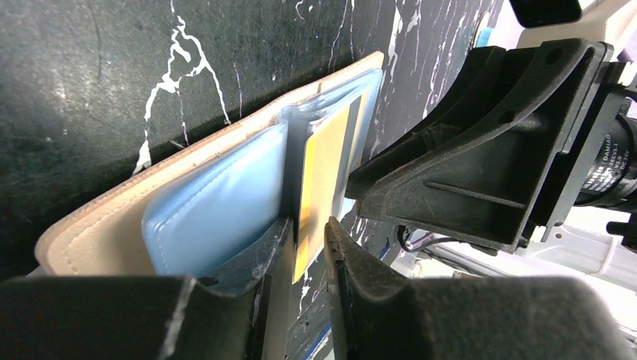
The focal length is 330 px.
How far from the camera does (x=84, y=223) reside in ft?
0.219

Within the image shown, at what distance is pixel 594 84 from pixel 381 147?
129 mm

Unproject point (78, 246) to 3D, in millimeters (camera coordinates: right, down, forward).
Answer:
(-49, 13, 67)

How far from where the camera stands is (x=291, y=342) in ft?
0.748

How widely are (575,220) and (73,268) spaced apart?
509 millimetres

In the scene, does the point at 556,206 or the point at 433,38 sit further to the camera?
the point at 433,38

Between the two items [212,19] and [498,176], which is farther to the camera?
[498,176]

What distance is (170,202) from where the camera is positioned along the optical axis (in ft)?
0.243

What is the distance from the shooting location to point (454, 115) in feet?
0.624

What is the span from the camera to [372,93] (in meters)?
0.160

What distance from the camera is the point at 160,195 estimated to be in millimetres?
76

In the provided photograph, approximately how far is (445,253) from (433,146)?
0.672 meters

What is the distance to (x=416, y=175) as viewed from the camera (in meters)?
0.156

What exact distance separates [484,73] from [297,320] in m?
0.195

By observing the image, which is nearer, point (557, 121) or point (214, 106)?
point (214, 106)

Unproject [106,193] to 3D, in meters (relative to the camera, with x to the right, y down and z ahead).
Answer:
(-0.046, 0.002, 0.072)

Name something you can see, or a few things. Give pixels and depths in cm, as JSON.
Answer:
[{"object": "orange-gold credit card", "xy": [319, 172], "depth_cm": 13.5}]

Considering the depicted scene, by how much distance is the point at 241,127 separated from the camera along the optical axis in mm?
99
